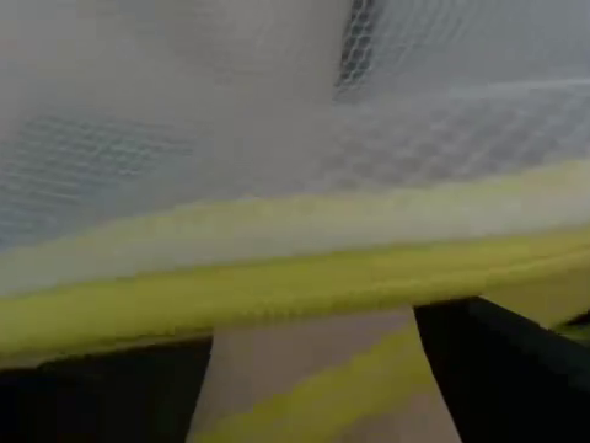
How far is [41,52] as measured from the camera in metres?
0.159

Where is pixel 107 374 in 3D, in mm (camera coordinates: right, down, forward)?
(-26, 21, 54)

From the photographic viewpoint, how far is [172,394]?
0.239 feet

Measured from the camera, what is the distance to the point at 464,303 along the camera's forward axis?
87mm

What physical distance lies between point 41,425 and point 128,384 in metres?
0.019

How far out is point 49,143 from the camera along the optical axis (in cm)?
14.4

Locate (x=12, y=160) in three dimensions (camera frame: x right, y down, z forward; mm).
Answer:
(-101, -22, 137)

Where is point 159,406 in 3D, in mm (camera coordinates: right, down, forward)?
(-23, 32, 67)

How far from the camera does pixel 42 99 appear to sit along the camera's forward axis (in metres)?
0.150

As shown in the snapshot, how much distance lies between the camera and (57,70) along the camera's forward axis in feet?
0.516

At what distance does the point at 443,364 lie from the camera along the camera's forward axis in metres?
0.091

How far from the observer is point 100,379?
0.167ft

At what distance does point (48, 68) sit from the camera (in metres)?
0.156

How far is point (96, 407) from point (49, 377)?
0.011m
